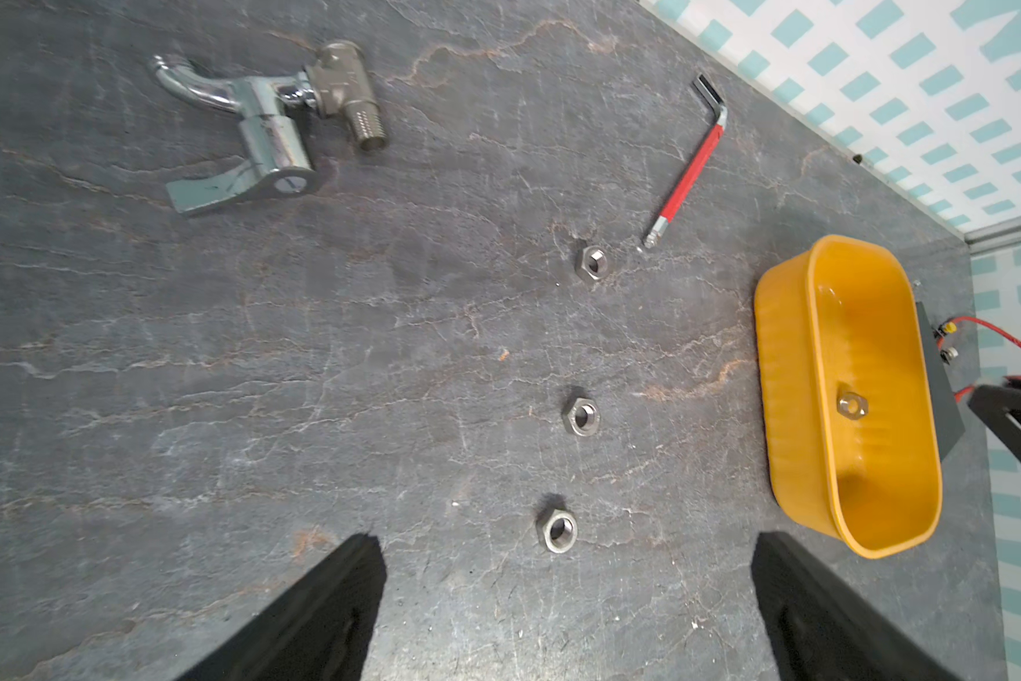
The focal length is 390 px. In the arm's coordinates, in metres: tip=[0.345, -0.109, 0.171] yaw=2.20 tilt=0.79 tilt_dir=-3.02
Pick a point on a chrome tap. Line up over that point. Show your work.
Chrome tap: at (259, 133)
Going straight down, the gripper lands at: (445, 480)
Error right in the image ≈ -0.106 m
Error up in the image ≈ 0.166 m
Image right, in the arm's axes = (cos(yaw), sin(yaw)) = (cos(2.20), sin(2.20)) = (-0.589, 0.808)
Image up, in the arm's axes = (-sin(yaw), cos(yaw)) = (-0.808, -0.589)
Move = error right × image right + error up × image up = -0.106 × (-0.589, 0.808) + 0.166 × (-0.808, -0.589) = (-0.072, -0.183) m
Target = tip + move = (0.345, -0.109) + (-0.072, -0.183) = (0.273, -0.292) m
Distance to move = √((-0.072)² + (-0.183)²) = 0.197 m
Lined up before the move (within 0.02 m)? 0.197 ≥ 0.02, so no
